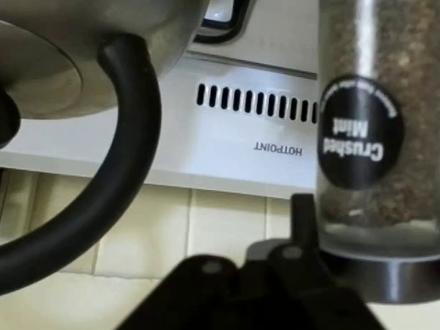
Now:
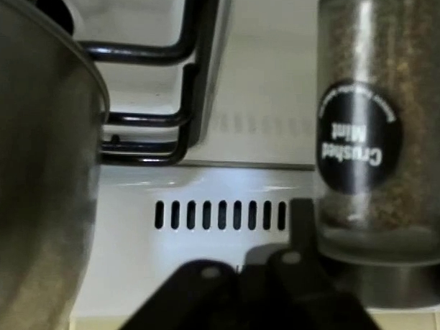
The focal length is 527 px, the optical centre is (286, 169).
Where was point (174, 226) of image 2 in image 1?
[211, 105]
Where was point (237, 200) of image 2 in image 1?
[261, 92]
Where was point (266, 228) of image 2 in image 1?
[282, 117]
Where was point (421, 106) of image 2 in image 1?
moved
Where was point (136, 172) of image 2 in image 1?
[186, 60]
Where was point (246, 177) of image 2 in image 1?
[270, 77]
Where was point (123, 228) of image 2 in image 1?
[172, 100]
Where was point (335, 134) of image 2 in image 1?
moved
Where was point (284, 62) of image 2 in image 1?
out of view
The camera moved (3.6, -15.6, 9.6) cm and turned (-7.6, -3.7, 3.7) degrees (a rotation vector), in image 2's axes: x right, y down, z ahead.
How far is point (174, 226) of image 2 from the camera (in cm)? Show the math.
Match in image 1: (211, 105)
Lens distortion: small
With the camera's turn undone = (211, 105) rotated by (7.6, 3.7, -3.7) degrees = (238, 37)
Parallax in y = 37 − 226 = -189 px
Pixels from centre = 37 − 169 = -132 px
Depth = (focal length × move down − pixels from centre × move ahead) ÷ parallax = (527 × (-15.6) − (-132) × 9.6) ÷ (-189) = (-8221.2 − (-1267.2)) ÷ (-189) = -6954 ÷ (-189) = 36.8 cm
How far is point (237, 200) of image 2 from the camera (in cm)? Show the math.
Match in image 1: (261, 92)
Lens distortion: small
With the camera's turn undone = (261, 92) rotated by (7.6, 3.7, -3.7) degrees = (287, 20)
Parallax in y = 20 − 200 = -180 px
Pixels from centre = 20 − 169 = -149 px
Depth = (focal length × move down − pixels from centre × move ahead) ÷ parallax = (527 × (-15.6) − (-149) × 9.6) ÷ (-180) = (-8221.2 − (-1430.4)) ÷ (-180) = -6790.8 ÷ (-180) = 37.7 cm
